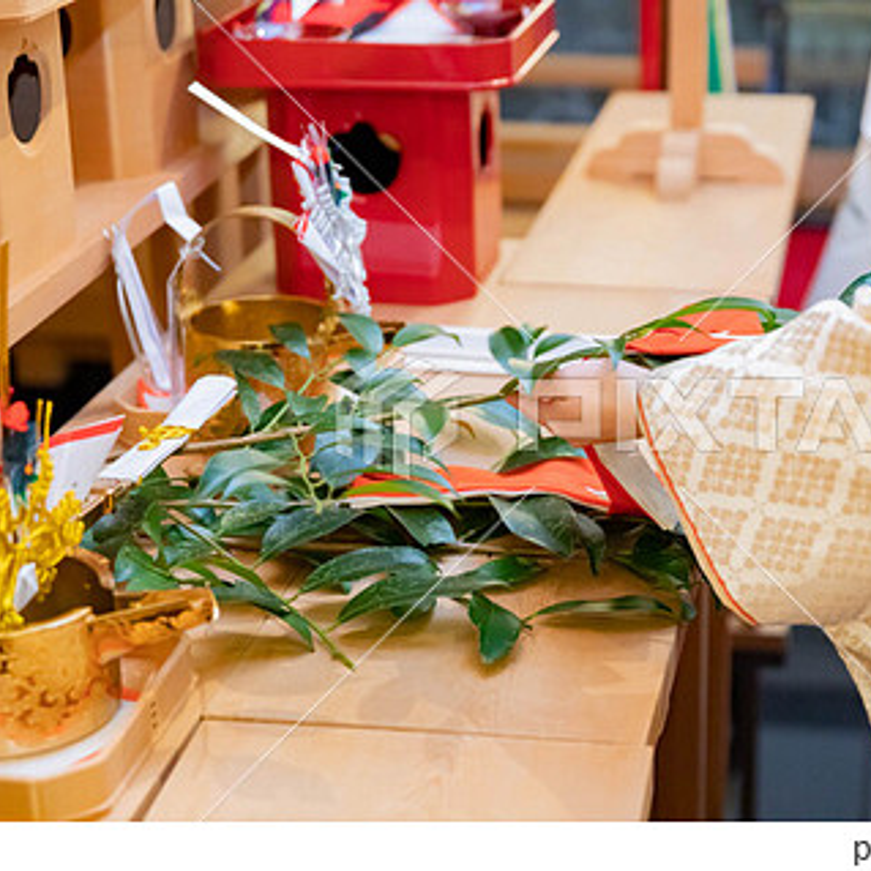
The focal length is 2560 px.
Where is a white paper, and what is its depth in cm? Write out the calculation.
Location: (140, 315)
Opposite edges: (113, 227), (165, 391)
Apparent size = sqrt((165 - 113)^2 + (391 - 227)^2) = 172 px
Physical size: about 17.9 cm
Depth = focal length * physical size / apparent size = 2560 * 17.9 / 172 = 266.4 cm
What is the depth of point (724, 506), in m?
2.21
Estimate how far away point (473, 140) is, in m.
3.02
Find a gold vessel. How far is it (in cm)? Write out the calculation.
Location: (247, 326)
Opposite edges: (230, 211), (263, 405)
Apparent size = sqrt((263 - 230)^2 + (405 - 211)^2) = 197 px
Physical size: about 21.2 cm
Depth = focal length * physical size / apparent size = 2560 * 21.2 / 197 = 275.5 cm
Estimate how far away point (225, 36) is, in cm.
297.1
